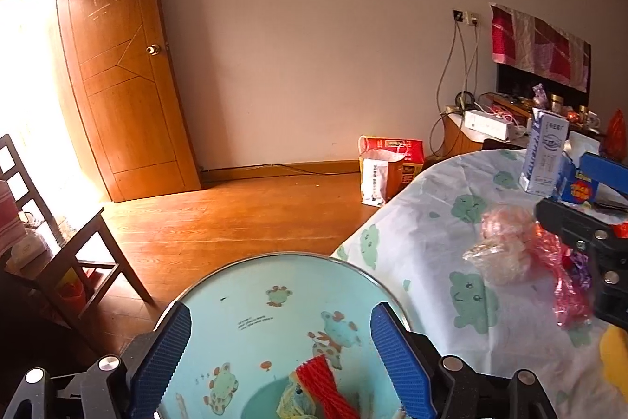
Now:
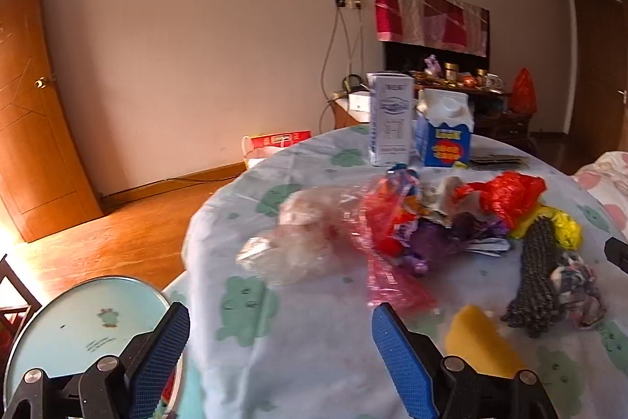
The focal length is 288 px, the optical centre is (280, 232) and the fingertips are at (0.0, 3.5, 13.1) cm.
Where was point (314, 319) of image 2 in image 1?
[523, 316]
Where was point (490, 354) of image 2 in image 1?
out of view
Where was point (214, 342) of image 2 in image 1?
[455, 329]
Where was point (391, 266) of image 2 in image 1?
[571, 281]
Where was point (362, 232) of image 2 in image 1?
[552, 250]
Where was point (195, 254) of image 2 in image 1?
[402, 244]
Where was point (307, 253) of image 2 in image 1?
[516, 260]
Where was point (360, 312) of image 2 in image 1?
[547, 314]
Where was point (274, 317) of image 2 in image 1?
[498, 311]
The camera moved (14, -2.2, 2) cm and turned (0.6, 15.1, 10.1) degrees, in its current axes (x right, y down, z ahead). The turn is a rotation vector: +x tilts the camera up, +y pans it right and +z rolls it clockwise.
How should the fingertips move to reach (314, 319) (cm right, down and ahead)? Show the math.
Match in image 1: (523, 316)
Lens distortion: too large to triangulate
Estimated depth ≈ 19.9 cm
Right of the camera ≈ 2.5 cm
Down from the camera ≈ 6.3 cm
From the fingertips = (right, down, depth) - fingertips = (2.5, 6.3, 19.9) - (0.0, 3.5, 13.1) = (2.5, 2.8, 6.8) cm
Is that point where the fingertips would close? no
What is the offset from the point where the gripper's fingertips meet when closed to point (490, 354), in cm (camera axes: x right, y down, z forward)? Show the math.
Match in image 1: out of view, so can't triangulate
Estimated depth ≈ 12.1 cm
Right of the camera ≈ 12.1 cm
Down from the camera ≈ 7.0 cm
From the fingertips = (right, down, depth) - fingertips = (12.1, 7.0, 12.1) - (0.0, 3.5, 13.1) = (12.1, 3.5, -1.0) cm
Is that point where the fingertips would close? no
